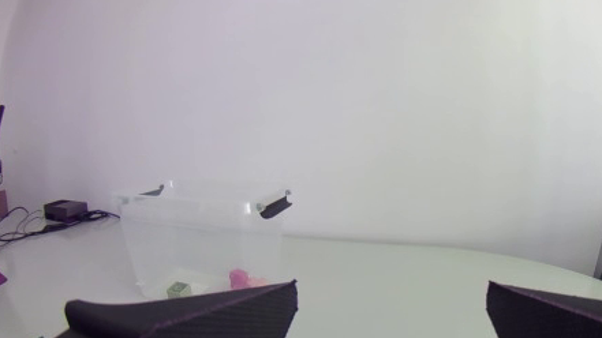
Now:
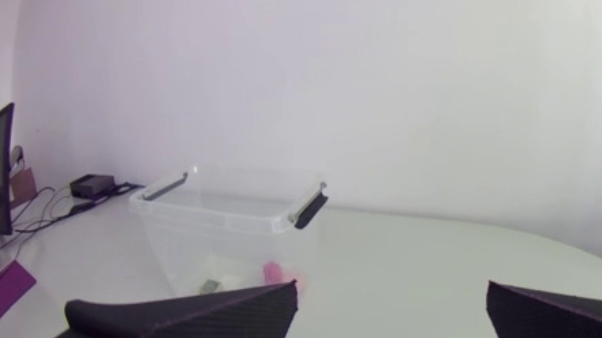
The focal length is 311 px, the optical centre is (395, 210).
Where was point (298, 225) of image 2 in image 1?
[264, 215]
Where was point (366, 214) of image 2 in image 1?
[326, 240]
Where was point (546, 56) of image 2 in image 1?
[488, 86]
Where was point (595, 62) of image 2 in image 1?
[534, 87]
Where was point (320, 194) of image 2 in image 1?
[284, 198]
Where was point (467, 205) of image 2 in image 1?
[422, 228]
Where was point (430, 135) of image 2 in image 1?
[384, 163]
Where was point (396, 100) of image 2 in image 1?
[353, 132]
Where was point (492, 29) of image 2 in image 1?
[437, 64]
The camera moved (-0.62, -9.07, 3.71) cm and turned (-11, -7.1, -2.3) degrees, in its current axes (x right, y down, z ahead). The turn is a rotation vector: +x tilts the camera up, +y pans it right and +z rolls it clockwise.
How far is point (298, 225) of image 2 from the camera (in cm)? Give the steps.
Same point in image 1: (264, 215)
Lens distortion: too large to triangulate
Estimated depth ≈ 34.6 cm
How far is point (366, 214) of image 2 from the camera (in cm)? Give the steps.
Same point in image 1: (326, 240)
Lens distortion: small
With the camera's turn undone = (326, 240) rotated by (11, 7.1, 2.3) degrees = (366, 178)
Parallax in y = 178 − 214 = -36 px
Pixels from centre = 178 − 210 = -32 px
Depth = (focal length × move down − pixels from centre × move ahead) ÷ parallax = (311 × (-9.07) − (-32) × 3.71) ÷ (-36) = (-2820.77 − (-118.72)) ÷ (-36) = -2702.05 ÷ (-36) = 75.1 cm
